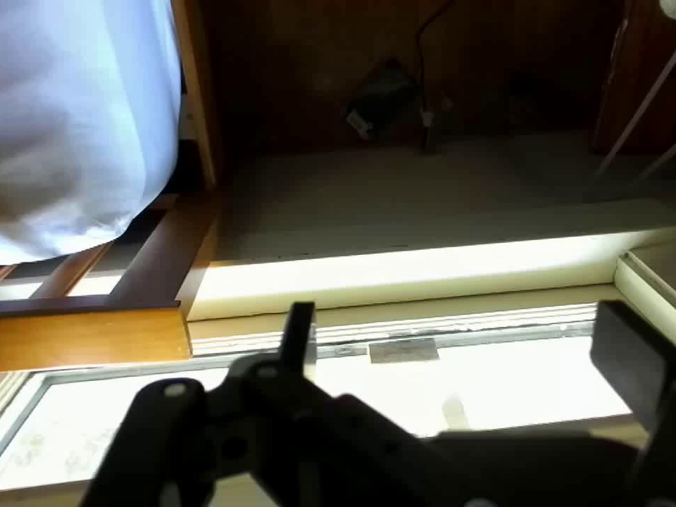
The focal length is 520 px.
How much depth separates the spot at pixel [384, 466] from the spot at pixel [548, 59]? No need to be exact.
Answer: 4 feet.
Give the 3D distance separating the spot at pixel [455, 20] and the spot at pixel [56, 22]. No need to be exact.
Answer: 3 feet.
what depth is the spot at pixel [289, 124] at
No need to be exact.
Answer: 4 feet.
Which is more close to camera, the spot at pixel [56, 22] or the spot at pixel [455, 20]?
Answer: The spot at pixel [56, 22].
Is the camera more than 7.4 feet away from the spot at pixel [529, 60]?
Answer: Nope.
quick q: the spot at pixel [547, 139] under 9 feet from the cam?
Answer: Yep.
